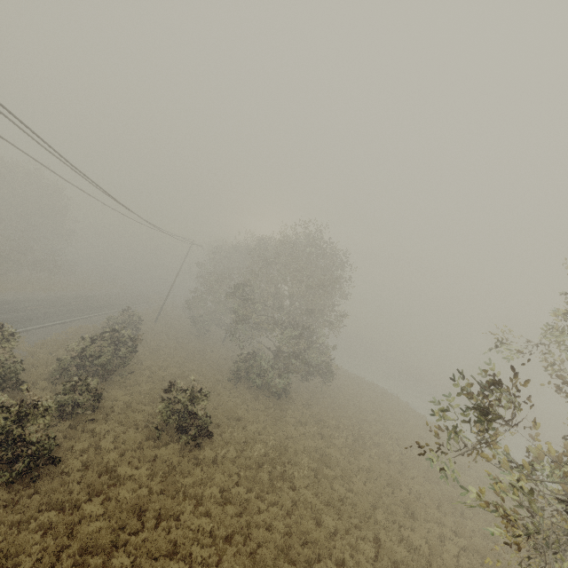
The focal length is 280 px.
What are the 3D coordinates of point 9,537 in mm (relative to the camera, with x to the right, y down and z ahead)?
(-7299, 6733, 7547)

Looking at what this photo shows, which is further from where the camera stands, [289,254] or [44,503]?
[289,254]

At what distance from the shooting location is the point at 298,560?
9.29 m

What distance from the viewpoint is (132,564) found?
7922 mm

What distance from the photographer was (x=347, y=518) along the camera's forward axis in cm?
1175

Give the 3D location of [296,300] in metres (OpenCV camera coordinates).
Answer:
(1.17, 1.49, 25.73)

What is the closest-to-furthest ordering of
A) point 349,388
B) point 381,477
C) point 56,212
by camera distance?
point 381,477
point 349,388
point 56,212

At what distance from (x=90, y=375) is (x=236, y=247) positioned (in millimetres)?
20695

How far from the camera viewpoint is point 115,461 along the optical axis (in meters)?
11.2

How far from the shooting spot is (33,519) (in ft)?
27.0

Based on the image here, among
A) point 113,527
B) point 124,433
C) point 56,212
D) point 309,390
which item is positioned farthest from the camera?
point 56,212

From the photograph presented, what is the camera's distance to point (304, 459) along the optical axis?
14.7 meters

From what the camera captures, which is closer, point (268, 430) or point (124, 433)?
point (124, 433)

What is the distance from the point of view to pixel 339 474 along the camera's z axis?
48.8ft

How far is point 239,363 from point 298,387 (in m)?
7.47

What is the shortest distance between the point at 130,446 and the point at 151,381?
7986 millimetres

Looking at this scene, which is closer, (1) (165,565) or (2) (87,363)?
(1) (165,565)

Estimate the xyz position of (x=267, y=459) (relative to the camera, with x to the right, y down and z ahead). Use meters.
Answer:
(-0.83, 8.81, 14.27)

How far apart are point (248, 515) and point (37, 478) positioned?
7.06 metres
